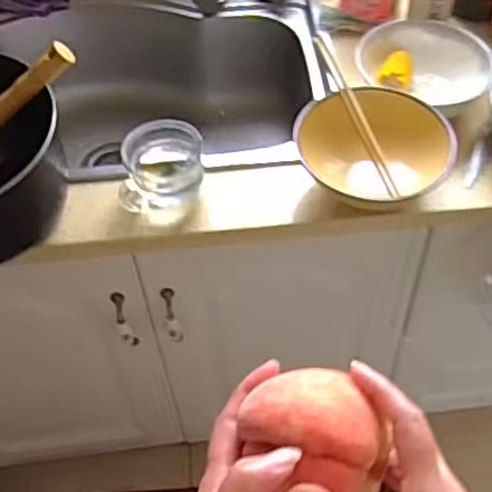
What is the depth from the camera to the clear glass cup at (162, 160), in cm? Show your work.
Edges: (162, 119), (162, 209)
True size parallel to the image plane ≈ 10.5 cm
Apparent size = 209 - 119 = 90 px
Focal length ≈ 700 px
Depth = focal length * true size / apparent size = 700 * 10.5 / 90 = 81.7 cm
